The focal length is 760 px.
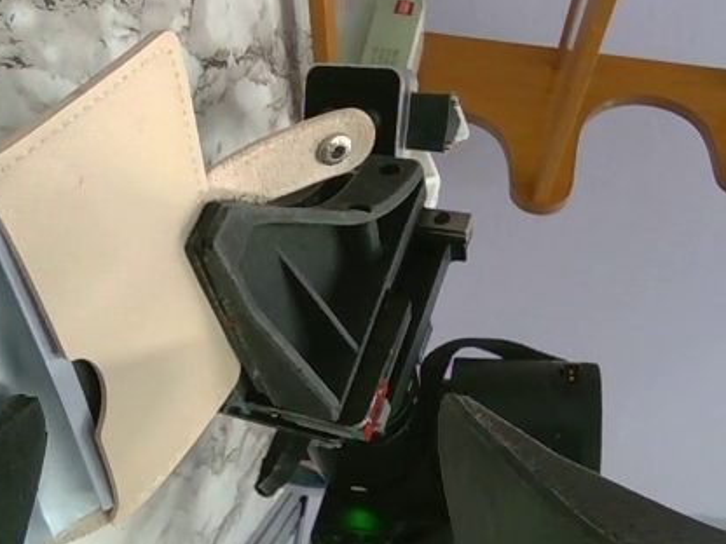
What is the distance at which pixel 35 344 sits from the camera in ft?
0.438

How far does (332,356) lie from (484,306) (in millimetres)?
509

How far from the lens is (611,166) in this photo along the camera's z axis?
0.704 metres

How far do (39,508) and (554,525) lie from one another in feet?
0.368

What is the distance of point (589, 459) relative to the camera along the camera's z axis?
0.291 meters

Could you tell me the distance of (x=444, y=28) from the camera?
0.630m

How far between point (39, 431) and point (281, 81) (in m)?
0.305

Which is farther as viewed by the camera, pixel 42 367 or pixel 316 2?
pixel 316 2

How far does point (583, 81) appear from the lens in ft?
1.440

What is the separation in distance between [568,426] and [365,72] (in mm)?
157

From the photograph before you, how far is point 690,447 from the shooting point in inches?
27.84

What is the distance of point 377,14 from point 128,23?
13.13 inches

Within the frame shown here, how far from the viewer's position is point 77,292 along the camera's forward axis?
0.141 metres

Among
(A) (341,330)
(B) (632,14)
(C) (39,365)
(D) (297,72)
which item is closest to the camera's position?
(C) (39,365)

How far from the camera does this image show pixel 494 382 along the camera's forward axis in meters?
0.305

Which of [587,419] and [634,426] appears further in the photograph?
[634,426]

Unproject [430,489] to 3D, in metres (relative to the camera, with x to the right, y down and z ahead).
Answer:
(0.029, 0.095, 0.330)

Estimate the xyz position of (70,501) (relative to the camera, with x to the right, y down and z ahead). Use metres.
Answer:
(-0.064, 0.051, 0.158)

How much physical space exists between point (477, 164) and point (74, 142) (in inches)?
24.14

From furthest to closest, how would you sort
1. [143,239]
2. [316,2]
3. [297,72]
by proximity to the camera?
[297,72] → [316,2] → [143,239]

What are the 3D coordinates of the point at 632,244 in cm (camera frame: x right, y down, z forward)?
(23.6, -2.3, 70.4)

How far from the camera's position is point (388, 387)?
241 mm

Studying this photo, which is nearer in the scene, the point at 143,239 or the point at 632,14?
the point at 143,239
